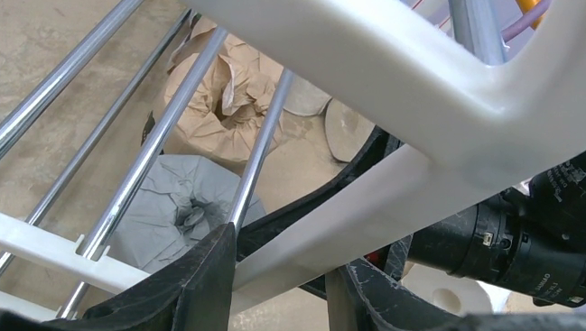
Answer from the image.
(1) Which one is farther, camera-wise: pixel (578, 250) or pixel (499, 78)?
Solution: It's pixel (578, 250).
(2) Which object has the greater depth, pixel (442, 85) or pixel (265, 233)?
Solution: Pixel (265, 233) sits farther back.
(3) Does pixel (62, 132) sit beyond the 0.9 m mark from the camera?
Solution: nope
(4) Please tell me the depth of pixel (565, 287) as seen from the camera.
Solution: Somewhere near 0.207 m.
(5) What's the depth to pixel (271, 269)?
Solution: Estimated at 0.123 m.
